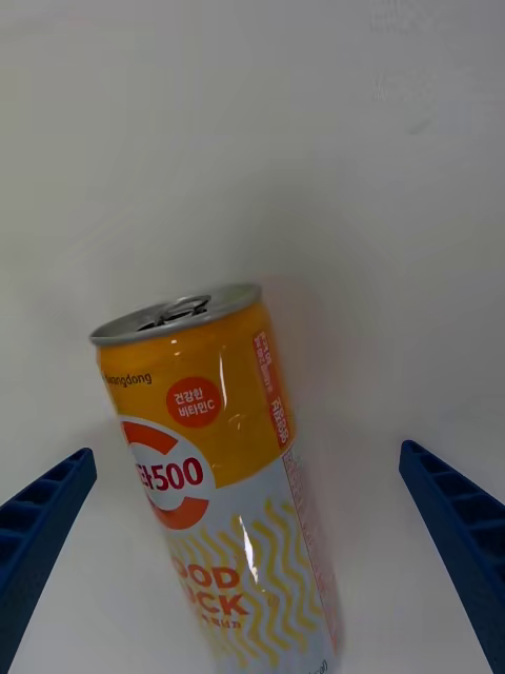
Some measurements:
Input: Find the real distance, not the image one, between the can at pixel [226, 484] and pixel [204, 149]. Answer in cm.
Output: Just about 10.3 centimeters.
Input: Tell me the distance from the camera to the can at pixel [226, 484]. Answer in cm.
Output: Maybe 11.0 centimeters.
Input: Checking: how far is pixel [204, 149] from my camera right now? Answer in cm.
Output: It's 13.2 centimeters away.
